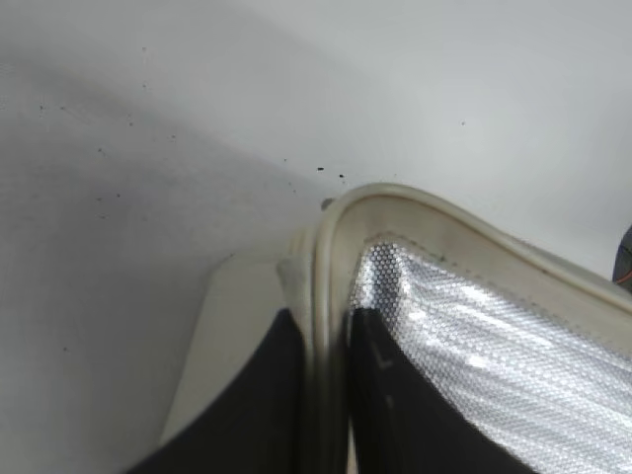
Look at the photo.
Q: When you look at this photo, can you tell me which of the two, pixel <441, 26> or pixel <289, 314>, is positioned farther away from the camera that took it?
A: pixel <441, 26>
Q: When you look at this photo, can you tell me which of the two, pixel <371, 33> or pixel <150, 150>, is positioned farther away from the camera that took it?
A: pixel <371, 33>
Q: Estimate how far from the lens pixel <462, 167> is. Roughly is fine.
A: about 11 inches
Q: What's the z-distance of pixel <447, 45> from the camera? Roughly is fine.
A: about 11 inches
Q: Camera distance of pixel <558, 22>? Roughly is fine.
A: about 12 inches
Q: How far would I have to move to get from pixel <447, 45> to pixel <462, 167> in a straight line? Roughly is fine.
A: about 3 inches
